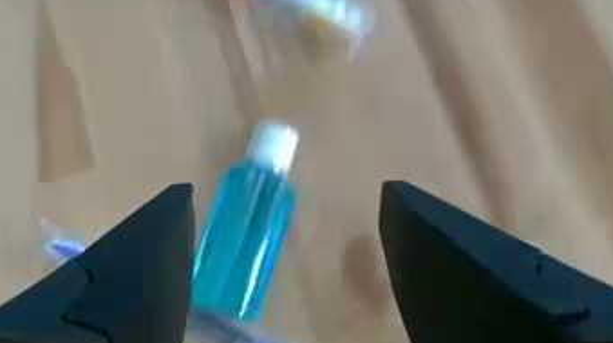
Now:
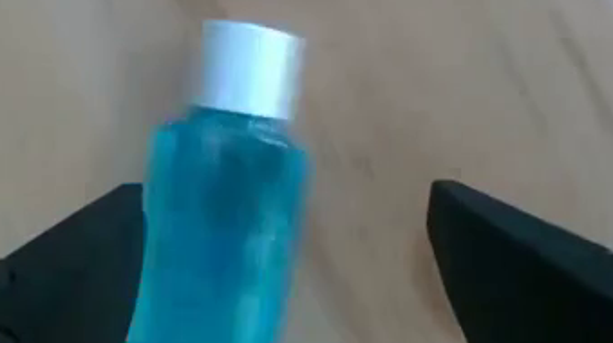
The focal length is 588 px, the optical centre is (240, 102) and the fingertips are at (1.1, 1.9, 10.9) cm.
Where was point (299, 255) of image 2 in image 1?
[284, 245]
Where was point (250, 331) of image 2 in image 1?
[257, 277]
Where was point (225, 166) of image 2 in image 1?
[259, 191]
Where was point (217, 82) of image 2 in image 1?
[261, 149]
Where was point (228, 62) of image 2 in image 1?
[267, 141]
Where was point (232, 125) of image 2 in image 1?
[265, 172]
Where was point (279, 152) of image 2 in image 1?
[285, 188]
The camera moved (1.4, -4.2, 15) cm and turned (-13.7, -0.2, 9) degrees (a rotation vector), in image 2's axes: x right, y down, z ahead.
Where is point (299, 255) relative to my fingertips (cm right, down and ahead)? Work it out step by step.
Match in image 1: (284, 245)
Lens distortion: small
With the camera's turn undone = (284, 245) rotated by (13.7, 0.2, -9) degrees = (295, 94)
Shift in y = 94 - 255 = -161 px
Pixels from centre = 94 - 102 = -8 px
Depth = (focal length * move down - pixels from centre * move ahead) / shift = (588 * (-4.2) - (-8) * 15) / (-161) = (-2469.6 - (-120)) / (-161) = -2349.6 / (-161) = 14.6 cm
Right of the camera = (x - centre x) * depth / focal length = (299 - 240) * 14.6 / 588 = 1.5 cm
Down from the camera = (y - centre y) * depth / focal length = (255 - 102) * 14.6 / 588 = 3.8 cm
Offset = (right, down, depth) - fingertips = (1.5, 3.8, 14.6) - (1.1, 1.9, 10.9) = (0.4, 1.9, 3.7) cm
Would closing now pinch that exact spot? no
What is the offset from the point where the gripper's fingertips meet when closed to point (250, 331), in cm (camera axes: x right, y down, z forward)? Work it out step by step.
Match in image 1: (257, 277)
Lens distortion: small
With the camera's turn undone = (257, 277) rotated by (13.7, 0.2, -9) degrees = (274, 127)
Shift in y = 127 - 331 = -204 px
Pixels from centre = 127 - 102 = 25 px
Depth = (focal length * move down - pixels from centre * move ahead) / shift = (588 * (-4.2) - 25 * 15) / (-204) = (-2469.6 - 375) / (-204) = -2844.6 / (-204) = 13.9 cm
Right of the camera = (x - centre x) * depth / focal length = (250 - 240) * 13.9 / 588 = 0.2 cm
Down from the camera = (y - centre y) * depth / focal length = (331 - 102) * 13.9 / 588 = 5.4 cm
Offset = (right, down, depth) - fingertips = (0.2, 5.4, 13.9) - (1.1, 1.9, 10.9) = (-0.9, 3.5, 3.0) cm
Would closing now pinch that exact spot? no
